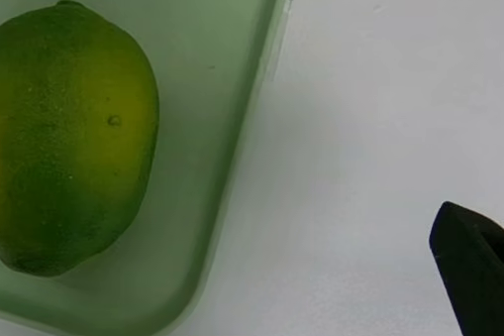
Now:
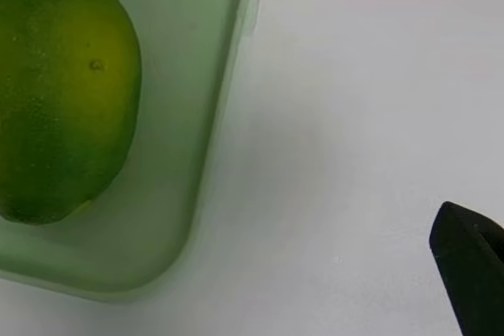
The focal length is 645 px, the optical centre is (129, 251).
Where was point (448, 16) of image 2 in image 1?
[479, 72]
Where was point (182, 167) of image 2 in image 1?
[194, 212]
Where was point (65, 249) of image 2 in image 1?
[68, 290]
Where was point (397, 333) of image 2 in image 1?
out of view
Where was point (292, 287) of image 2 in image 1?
out of view
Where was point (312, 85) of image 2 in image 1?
[334, 135]
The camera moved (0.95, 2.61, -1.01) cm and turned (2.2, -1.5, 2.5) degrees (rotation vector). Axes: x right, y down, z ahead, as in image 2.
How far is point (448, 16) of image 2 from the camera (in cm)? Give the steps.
In image 1: (479, 72)
Lens distortion: small
With the camera's turn undone = (479, 72) rotated by (-2.2, 1.5, -2.5) degrees = (490, 81)
Parallax in y = 81 − 16 = 65 px
Pixels from centre = 81 − 251 = -170 px
Depth = (focal length × move down − pixels from centre × move ahead) / parallax = (645 × 2.61 − (-170) × (-1.01)) / 65 = (1683.45 − 171.7) / 65 = 1511.75 / 65 = 23.3 cm
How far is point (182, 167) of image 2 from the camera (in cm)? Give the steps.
In image 1: (194, 212)
Lens distortion: small
With the camera's turn undone = (194, 212) rotated by (-2.2, 1.5, -2.5) degrees = (210, 234)
Parallax in y = 234 − 167 = 67 px
Pixels from centre = 234 − 251 = -17 px
Depth = (focal length × move down − pixels from centre × move ahead) / parallax = (645 × 2.61 − (-17) × (-1.01)) / 67 = (1683.45 − 17.17) / 67 = 1666.28 / 67 = 24.9 cm
